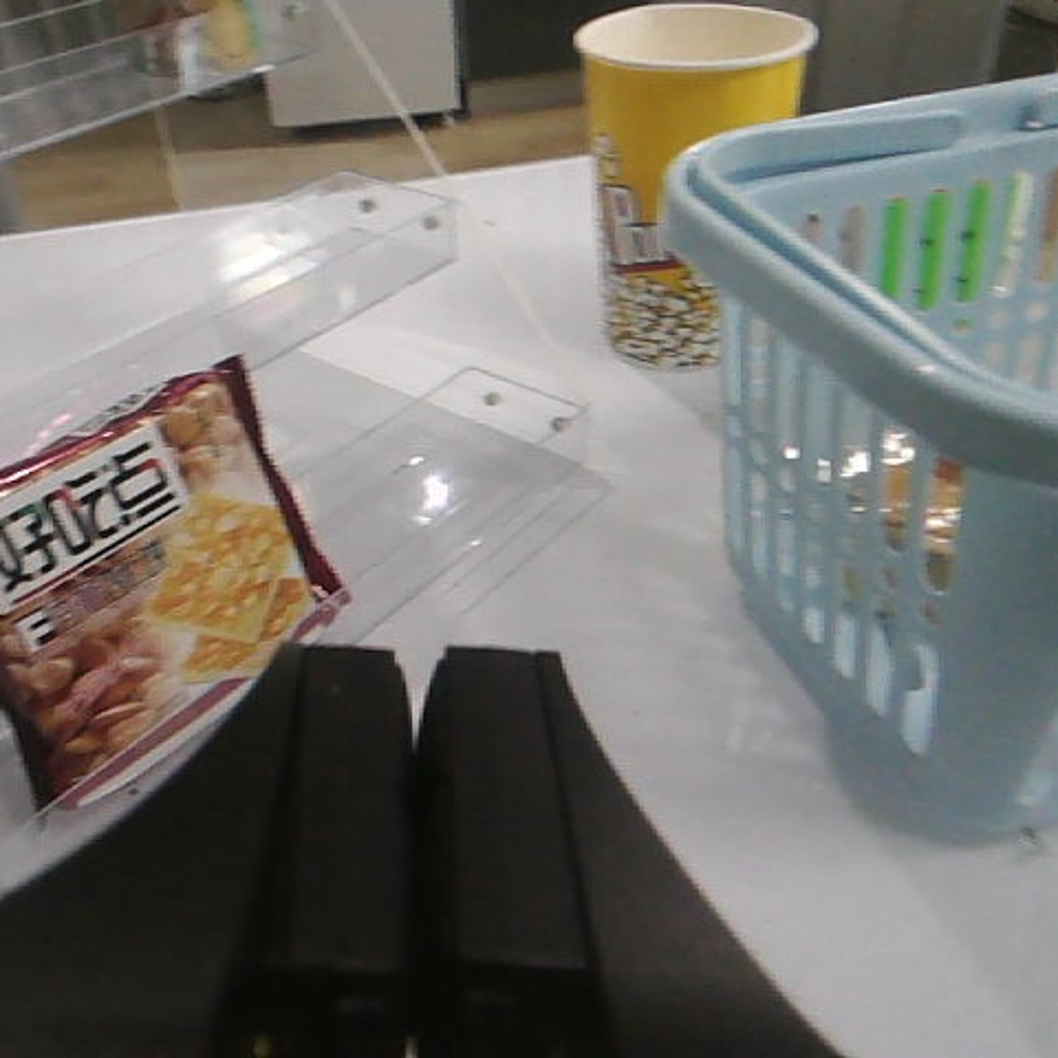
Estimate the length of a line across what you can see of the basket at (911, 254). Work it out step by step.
Real span ≈ 26.0 cm
Opposite edges: (894, 102), (894, 794)
Span in pixels = 794 - 102 = 692 px
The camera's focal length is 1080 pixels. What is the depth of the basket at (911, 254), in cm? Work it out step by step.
Distance = focal length × real span / span in pixels = 1080 × 26.0 / 692 = 40.6 cm
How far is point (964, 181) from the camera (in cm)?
43.2
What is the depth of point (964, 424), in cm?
25.8
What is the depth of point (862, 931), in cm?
34.5
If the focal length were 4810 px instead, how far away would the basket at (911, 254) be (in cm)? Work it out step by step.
Distance = focal length × real span / span in pixels = 4810 × 26.0 / 692 = 180.7 cm
